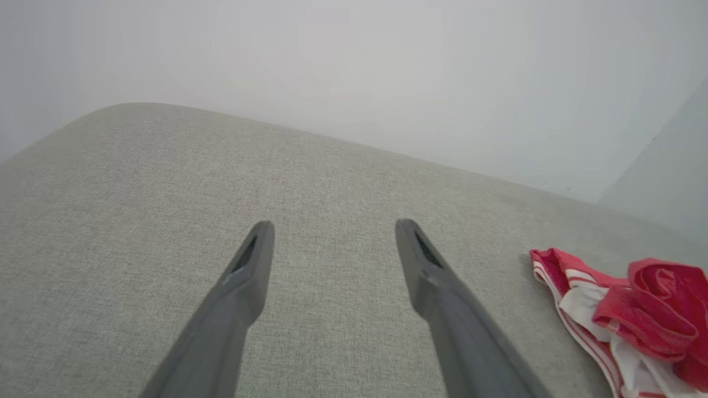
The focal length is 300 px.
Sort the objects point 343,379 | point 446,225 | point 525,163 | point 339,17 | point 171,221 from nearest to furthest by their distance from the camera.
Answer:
point 343,379 → point 171,221 → point 446,225 → point 339,17 → point 525,163

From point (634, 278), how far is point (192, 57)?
61.7 cm

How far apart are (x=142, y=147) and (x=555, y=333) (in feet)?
1.337

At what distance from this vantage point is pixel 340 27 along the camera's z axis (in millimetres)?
484

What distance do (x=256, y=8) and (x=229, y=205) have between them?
0.368 m

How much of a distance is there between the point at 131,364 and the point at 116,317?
3.0 cm

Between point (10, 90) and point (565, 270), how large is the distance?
2.821ft

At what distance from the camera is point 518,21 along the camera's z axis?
50.7cm

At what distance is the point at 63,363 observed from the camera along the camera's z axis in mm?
152

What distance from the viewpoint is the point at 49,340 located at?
156 millimetres

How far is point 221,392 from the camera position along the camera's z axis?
0.194ft

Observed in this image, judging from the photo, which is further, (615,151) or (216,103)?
(615,151)

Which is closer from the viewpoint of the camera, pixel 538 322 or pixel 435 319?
pixel 435 319

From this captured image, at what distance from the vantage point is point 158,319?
17.8cm

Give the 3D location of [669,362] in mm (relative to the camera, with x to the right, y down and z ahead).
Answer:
(216, 113, 210)

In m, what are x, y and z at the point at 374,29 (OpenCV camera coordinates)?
(0.035, -0.285, 0.492)

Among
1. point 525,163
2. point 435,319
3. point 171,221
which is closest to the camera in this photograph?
point 435,319

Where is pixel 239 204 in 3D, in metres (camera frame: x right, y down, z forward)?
(-0.100, 0.005, 0.260)

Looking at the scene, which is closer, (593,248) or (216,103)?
(593,248)

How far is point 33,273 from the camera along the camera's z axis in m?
0.176

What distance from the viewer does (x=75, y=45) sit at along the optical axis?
0.449 meters

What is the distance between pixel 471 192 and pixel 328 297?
0.721 ft

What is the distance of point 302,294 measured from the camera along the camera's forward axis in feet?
0.690
